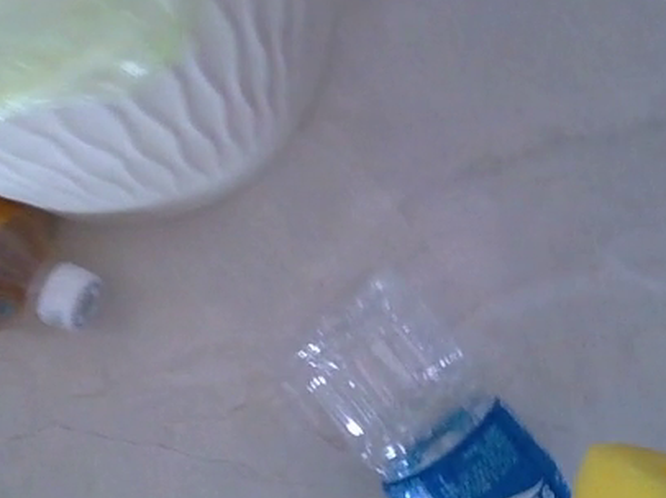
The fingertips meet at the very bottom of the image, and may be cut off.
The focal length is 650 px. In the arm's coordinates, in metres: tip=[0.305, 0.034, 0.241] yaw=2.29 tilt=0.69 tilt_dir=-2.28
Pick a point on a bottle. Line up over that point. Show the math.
Bottle: pixel (468, 475)
Spot straight below the gripper: (304, 415)
Error right in the picture ≈ 0.063 m
Error up in the picture ≈ -0.021 m
Picture right, in the arm's axes = (cos(yaw), sin(yaw)) = (cos(2.29), sin(2.29)) = (-0.659, 0.752)
Picture up, in the arm's axes = (-sin(yaw), cos(yaw)) = (-0.752, -0.659)
Move = error right * picture right + error up * picture up = 0.063 * (-0.659, 0.752) + (-0.021) * (-0.752, -0.659) = (-0.026, 0.061) m
Goal = tip + move = (0.305, 0.034) + (-0.026, 0.061) = (0.279, 0.095) m
Distance to move = sqrt((-0.026)^2 + 0.061^2) = 0.066 m
Already lined up (within 0.02 m)? 0.066 >= 0.02, so no
